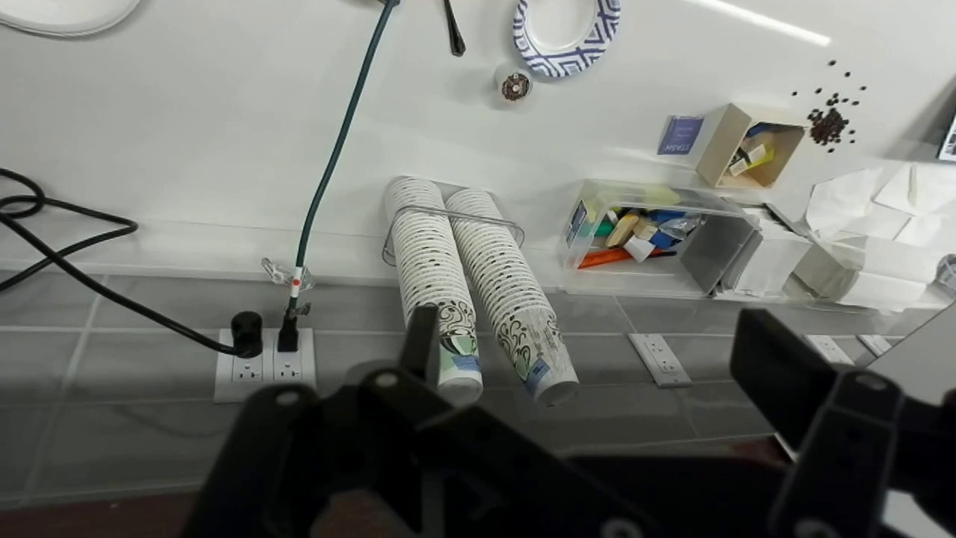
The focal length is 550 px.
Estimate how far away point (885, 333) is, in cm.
129.9
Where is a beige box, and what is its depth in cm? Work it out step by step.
Position in the image: (742, 116)
Edges: (733, 186), (771, 107)
Span in the image = √((771 − 733)² + (186 − 107)²) = 88 px
Real span ≈ 16.0 cm
Depth = focal length × real span ÷ span in the image = 550 × 16.0 ÷ 88 = 100.0 cm
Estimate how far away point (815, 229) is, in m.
1.260
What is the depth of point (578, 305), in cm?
101.0
